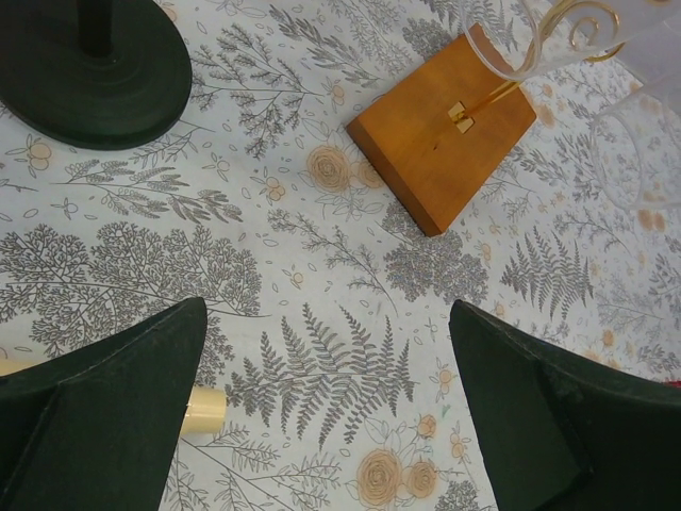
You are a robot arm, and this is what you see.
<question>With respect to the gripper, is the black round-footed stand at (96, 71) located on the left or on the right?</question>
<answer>Easy: left.</answer>
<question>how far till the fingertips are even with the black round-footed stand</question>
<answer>Something like 161 mm.</answer>
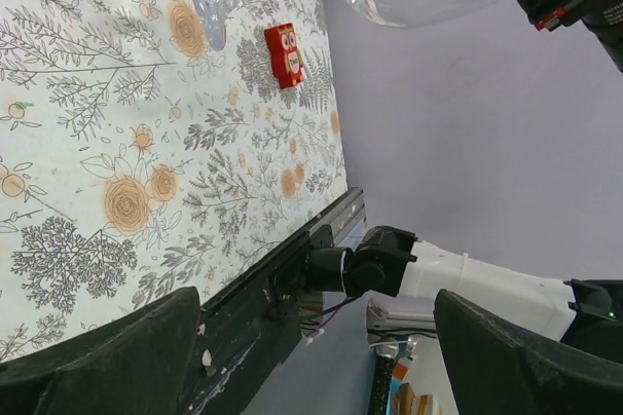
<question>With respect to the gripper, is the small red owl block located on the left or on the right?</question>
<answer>Easy: left.</answer>
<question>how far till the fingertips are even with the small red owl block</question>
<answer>Something like 418 mm.</answer>
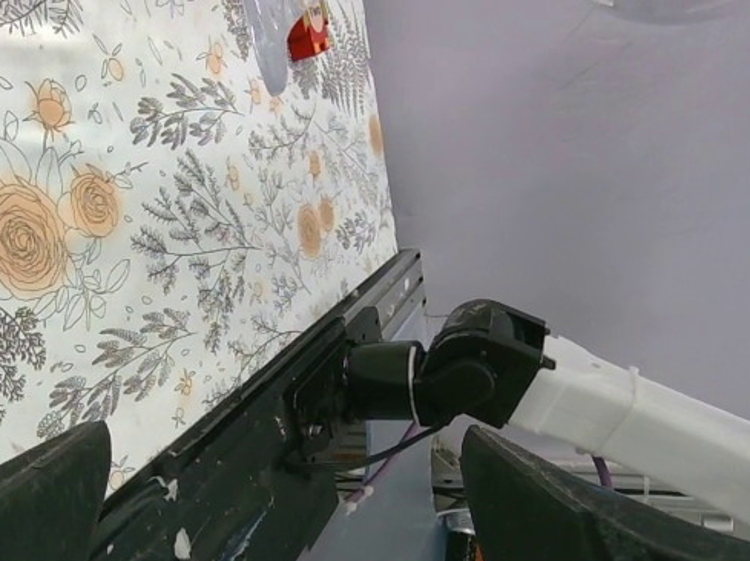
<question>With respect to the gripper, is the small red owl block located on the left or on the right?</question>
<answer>Easy: right.</answer>
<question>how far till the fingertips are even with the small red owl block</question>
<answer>Something like 363 mm.</answer>
